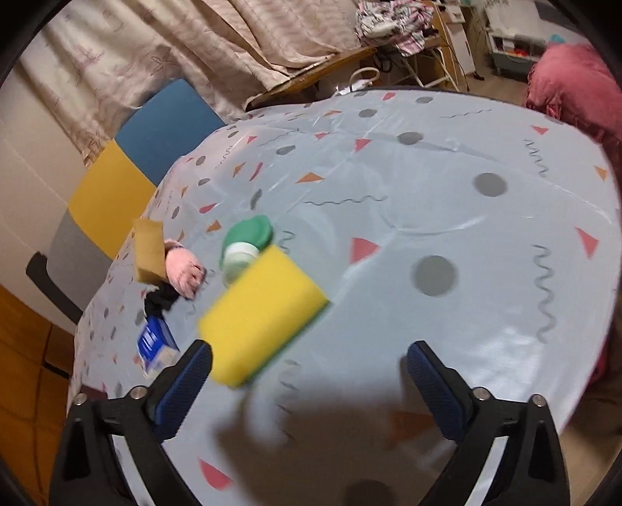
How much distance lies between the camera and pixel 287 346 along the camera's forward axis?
17.0cm

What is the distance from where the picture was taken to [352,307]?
163mm

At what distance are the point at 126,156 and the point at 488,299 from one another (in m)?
1.114

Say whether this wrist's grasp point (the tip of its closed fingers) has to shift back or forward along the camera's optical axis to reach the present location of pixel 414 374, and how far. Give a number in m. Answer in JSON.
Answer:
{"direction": "back", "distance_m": 0.029}

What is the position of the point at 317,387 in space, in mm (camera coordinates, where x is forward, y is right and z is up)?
(142, 6, -75)

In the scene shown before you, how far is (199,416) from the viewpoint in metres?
0.172

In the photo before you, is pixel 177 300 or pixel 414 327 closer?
pixel 414 327

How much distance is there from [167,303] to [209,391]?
0.160 metres

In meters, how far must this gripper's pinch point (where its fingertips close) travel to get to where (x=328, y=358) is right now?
0.032

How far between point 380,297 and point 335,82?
991 mm

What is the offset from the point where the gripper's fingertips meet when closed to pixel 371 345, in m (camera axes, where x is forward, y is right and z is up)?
(0.012, 0.038, -0.009)

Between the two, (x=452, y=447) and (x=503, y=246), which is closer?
(x=452, y=447)

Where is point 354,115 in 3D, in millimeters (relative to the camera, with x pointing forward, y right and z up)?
(323, 74, 252)

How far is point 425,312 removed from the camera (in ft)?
0.444

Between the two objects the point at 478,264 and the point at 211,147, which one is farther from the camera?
the point at 211,147

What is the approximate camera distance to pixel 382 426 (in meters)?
0.111

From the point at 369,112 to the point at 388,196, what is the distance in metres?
0.215

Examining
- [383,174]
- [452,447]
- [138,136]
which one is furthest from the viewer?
[138,136]

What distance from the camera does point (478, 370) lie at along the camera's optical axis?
101 millimetres

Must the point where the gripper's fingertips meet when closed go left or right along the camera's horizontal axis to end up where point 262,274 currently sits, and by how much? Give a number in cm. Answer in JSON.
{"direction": "left", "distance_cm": 3.5}

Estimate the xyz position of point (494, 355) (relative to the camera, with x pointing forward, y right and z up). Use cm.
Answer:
(9.9, 10.5, -4.8)

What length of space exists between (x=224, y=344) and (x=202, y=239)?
22.9 cm

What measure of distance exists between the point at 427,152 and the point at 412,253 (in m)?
0.133

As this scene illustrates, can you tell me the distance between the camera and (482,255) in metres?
0.132

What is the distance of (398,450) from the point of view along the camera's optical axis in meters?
0.098

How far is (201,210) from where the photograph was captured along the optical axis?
37.7cm

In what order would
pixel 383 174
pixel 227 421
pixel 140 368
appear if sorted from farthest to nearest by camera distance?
pixel 140 368
pixel 383 174
pixel 227 421
